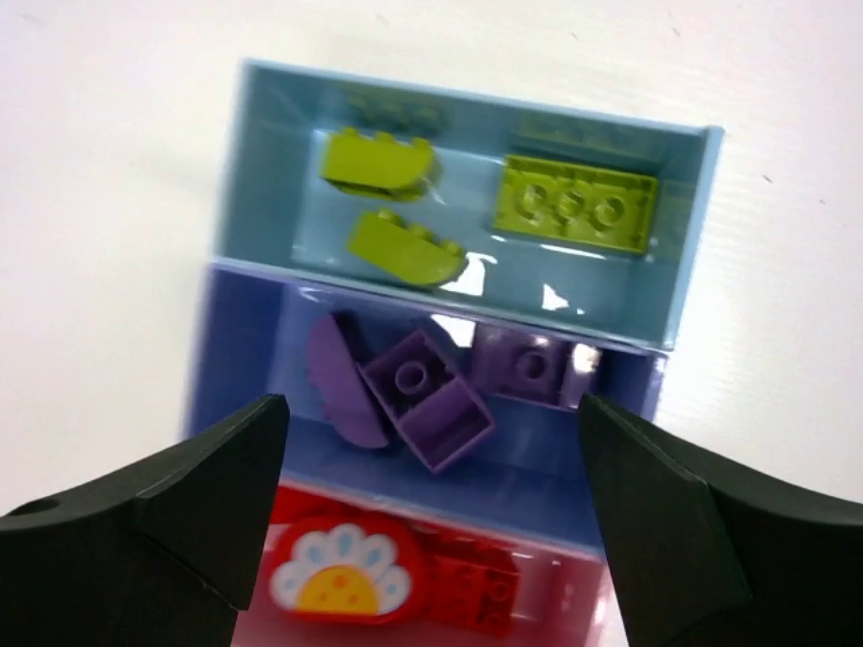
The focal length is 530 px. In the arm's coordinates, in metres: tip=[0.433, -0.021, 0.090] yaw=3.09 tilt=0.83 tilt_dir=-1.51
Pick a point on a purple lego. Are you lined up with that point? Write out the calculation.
Purple lego: at (438, 414)
Going straight down, the gripper lands at: (455, 376)
Gap right in the picture: about -0.007 m
Gap up in the picture: about -0.015 m
Picture right, in the arm's axes = (cos(yaw), sin(yaw)) = (cos(3.09), sin(3.09)) = (-0.999, 0.052)
Picture up, in the arm's axes = (-sin(yaw), cos(yaw)) = (-0.052, -0.999)
Move = gap right * picture right + gap up * picture up = -0.007 * (-0.999, 0.052) + (-0.015) * (-0.052, -0.999) = (0.008, 0.015) m
New position = tip + move = (0.433, -0.021) + (0.008, 0.015) = (0.441, -0.006) m
Length of the move = sqrt(0.008^2 + 0.015^2) = 0.017 m
Lined up (within 0.02 m)? 0.017 < 0.02, so yes
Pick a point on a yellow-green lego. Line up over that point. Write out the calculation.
Yellow-green lego: at (406, 250)
Going straight down, the gripper lands at: (455, 376)
Gap right in the picture: about -0.021 m
Gap up in the picture: about 0.053 m
Picture right, in the arm's axes = (cos(yaw), sin(yaw)) = (cos(3.09), sin(3.09)) = (-0.999, 0.052)
Picture up, in the arm's axes = (-sin(yaw), cos(yaw)) = (-0.052, -0.999)
Move = gap right * picture right + gap up * picture up = -0.021 * (-0.999, 0.052) + 0.053 * (-0.052, -0.999) = (0.018, -0.054) m
New position = tip + move = (0.433, -0.021) + (0.018, -0.054) = (0.451, -0.075) m
Length of the move = sqrt(0.018^2 + (-0.054)^2) = 0.057 m
Lined up already (within 0.02 m)? 0.057 >= 0.02, so no
